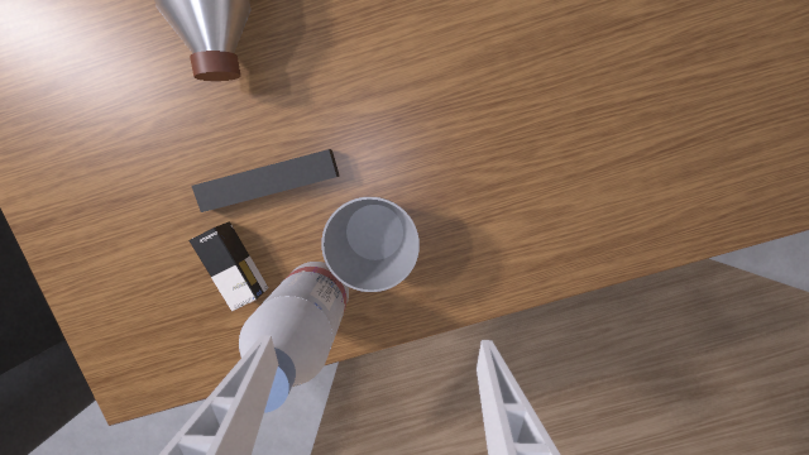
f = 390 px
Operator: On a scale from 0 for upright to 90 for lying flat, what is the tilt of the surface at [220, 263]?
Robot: 90°
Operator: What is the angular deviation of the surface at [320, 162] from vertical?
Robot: 90°
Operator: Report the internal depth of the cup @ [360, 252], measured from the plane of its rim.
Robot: 45 mm
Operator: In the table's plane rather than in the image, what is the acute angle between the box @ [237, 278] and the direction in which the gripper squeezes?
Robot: 63°
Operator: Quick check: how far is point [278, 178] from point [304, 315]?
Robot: 118 mm
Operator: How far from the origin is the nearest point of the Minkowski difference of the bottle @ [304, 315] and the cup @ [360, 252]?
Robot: 12 mm
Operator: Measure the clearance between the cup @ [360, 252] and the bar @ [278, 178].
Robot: 25 mm
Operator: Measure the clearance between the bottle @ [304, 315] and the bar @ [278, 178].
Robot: 62 mm
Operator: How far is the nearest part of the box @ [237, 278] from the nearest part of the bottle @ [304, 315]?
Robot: 13 mm
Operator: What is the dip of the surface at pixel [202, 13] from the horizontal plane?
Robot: 34°
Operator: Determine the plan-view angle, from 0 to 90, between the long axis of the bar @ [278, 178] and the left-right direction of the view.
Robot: 14°
